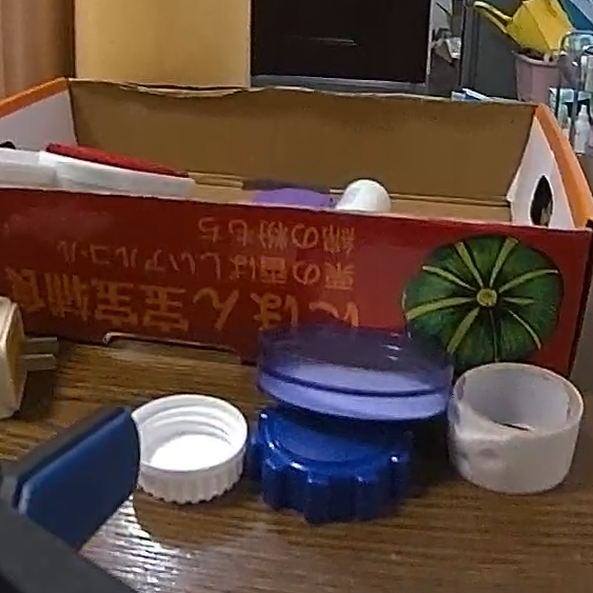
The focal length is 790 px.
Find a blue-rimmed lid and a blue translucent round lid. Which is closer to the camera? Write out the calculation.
Blue-rimmed lid: pixel (315, 466), depth ~ 23.0 cm
Blue translucent round lid: pixel (332, 371), depth ~ 25.6 cm
Depths: 23.0 < 25.6
Answer: blue-rimmed lid
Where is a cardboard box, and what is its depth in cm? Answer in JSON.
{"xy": [478, 261], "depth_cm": 28.3}
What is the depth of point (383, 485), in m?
0.23
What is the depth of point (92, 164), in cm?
34.9
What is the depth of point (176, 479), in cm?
22.4
